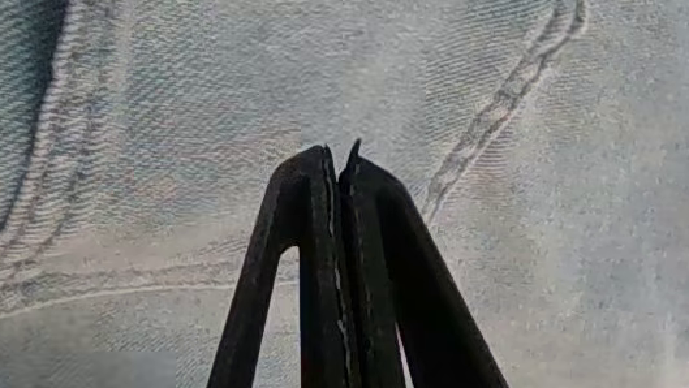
In this picture, how far from the camera is the point at (177, 309), in mm? Digits only.
=> 187
In this picture, how far from the camera is the point at (47, 43), in mm? Digits only.
=> 122
In this picture, how far from the camera is the point at (503, 20), in mm? Digits only.
=> 194
In this picture, how far from the camera is the point at (543, 382), in mm? Digits only.
=> 277
In this picture, how far from the camera is the point at (539, 18), in mm? Digits only.
=> 200
